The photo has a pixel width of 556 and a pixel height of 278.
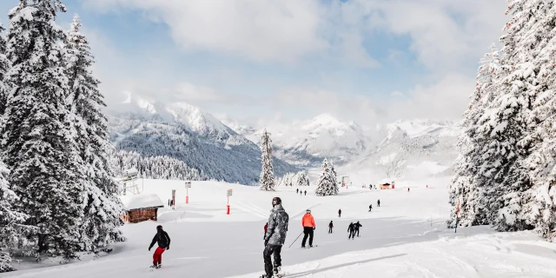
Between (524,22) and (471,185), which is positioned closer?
(524,22)

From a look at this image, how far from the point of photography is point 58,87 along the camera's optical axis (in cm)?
1516

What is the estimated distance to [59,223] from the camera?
15227 mm

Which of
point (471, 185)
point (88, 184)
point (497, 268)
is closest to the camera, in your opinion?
point (497, 268)

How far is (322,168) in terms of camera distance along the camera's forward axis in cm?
7544

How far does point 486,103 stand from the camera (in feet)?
79.0

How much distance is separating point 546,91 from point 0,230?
854 inches

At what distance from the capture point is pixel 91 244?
57.2ft

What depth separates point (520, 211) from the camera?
16.8 m

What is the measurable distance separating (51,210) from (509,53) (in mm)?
26593

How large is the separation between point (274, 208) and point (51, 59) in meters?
13.0

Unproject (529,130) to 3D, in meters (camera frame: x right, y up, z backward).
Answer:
(13.06, 0.43, -17.36)

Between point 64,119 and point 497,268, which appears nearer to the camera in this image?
point 497,268

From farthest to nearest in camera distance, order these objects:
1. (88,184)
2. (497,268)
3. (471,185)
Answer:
(471,185) → (88,184) → (497,268)

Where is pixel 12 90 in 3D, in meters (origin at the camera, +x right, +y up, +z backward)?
(-11.66, 2.12, -14.70)

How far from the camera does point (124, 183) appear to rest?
135 ft

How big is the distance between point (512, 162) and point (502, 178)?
1216 millimetres

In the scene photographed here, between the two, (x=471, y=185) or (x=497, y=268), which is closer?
(x=497, y=268)

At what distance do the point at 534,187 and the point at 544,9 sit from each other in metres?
8.61

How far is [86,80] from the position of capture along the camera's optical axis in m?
19.2

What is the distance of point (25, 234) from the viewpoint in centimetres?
1429

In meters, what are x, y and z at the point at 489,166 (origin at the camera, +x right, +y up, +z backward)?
(13.14, -1.70, -20.77)

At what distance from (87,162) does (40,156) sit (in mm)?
3696
